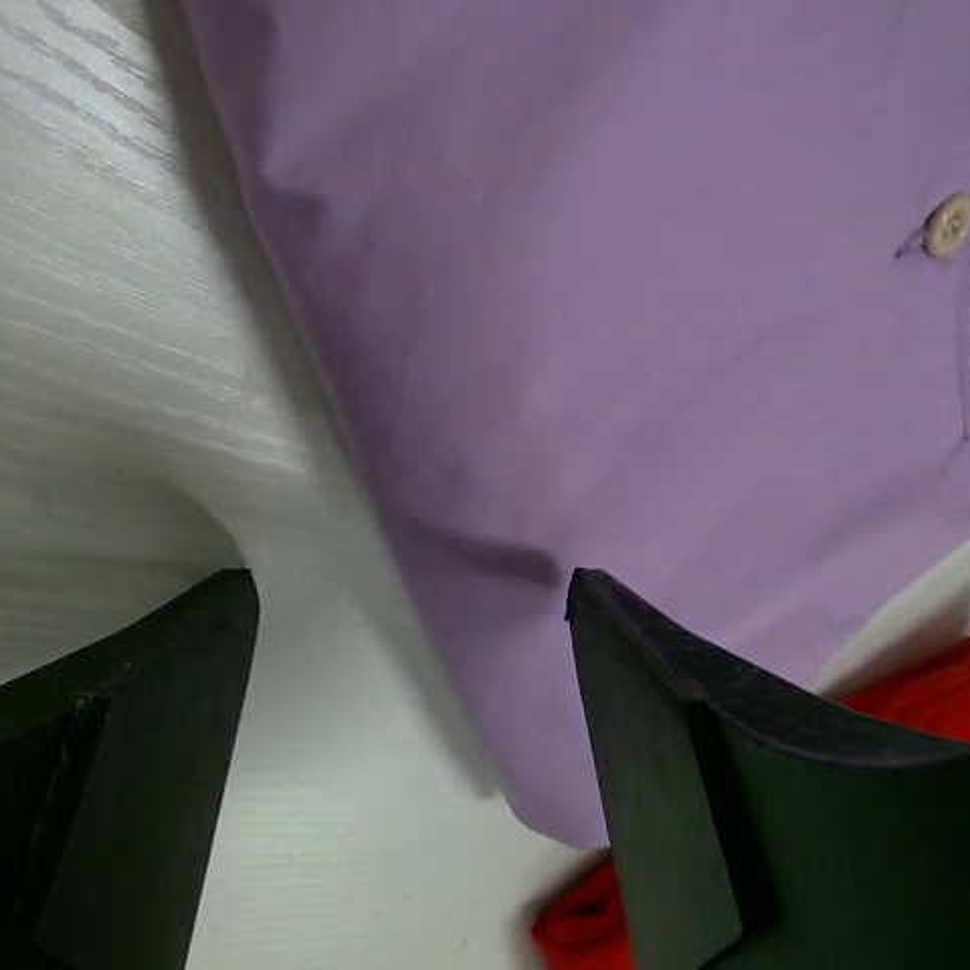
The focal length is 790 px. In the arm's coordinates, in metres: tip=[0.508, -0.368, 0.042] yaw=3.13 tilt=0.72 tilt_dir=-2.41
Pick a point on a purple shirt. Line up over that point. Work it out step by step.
Purple shirt: pixel (637, 304)
Where the gripper would land: (397, 572)
Gap right in the image: about 0.044 m
Gap up in the image: about 0.049 m
Image right, in the arm's axes = (cos(yaw), sin(yaw)) = (cos(3.13), sin(3.13)) = (-1.000, 0.012)
Image up, in the arm's axes = (-sin(yaw), cos(yaw)) = (-0.012, -1.000)
Move = gap right * image right + gap up * image up = 0.044 * (-1.000, 0.012) + 0.049 * (-0.012, -1.000) = (-0.045, -0.048) m
Goal = tip + move = (0.508, -0.368) + (-0.045, -0.048) = (0.463, -0.416) m
Length of the move = sqrt((-0.045)^2 + (-0.048)^2) = 0.066 m
Already lined up (within 0.02 m)? 0.066 >= 0.02, so no
